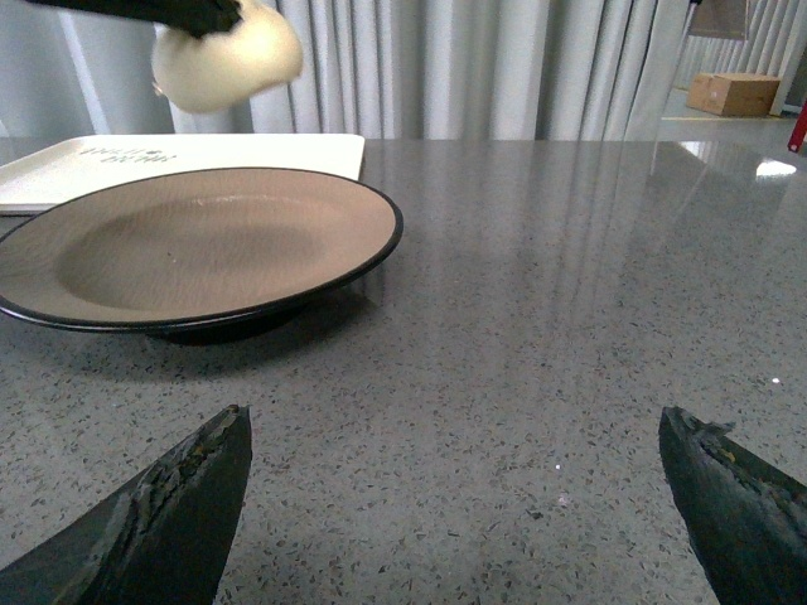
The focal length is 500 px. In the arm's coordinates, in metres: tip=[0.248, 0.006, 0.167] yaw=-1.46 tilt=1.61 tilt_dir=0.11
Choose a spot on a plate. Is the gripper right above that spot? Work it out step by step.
Plate: pixel (189, 240)
Spot straight below the gripper: below the image
Offset right in the image ≈ -0.157 m
Offset up in the image ≈ 0.250 m
Image right, in the arm's axes = (cos(yaw), sin(yaw)) = (cos(-1.46), sin(-1.46)) = (0.111, -0.994)
Image up, in the arm's axes = (-sin(yaw), cos(yaw)) = (0.994, 0.111)
Move = offset right × image right + offset up × image up = -0.157 × (0.111, -0.994) + 0.250 × (0.994, 0.111) = (0.231, 0.184) m
Target = tip + move = (0.248, 0.006) + (0.231, 0.184) = (0.479, 0.190) m
Distance to move = √(0.231² + 0.184²) = 0.295 m
Lined up (within 0.02 m)? 0.295 ≥ 0.02, so no
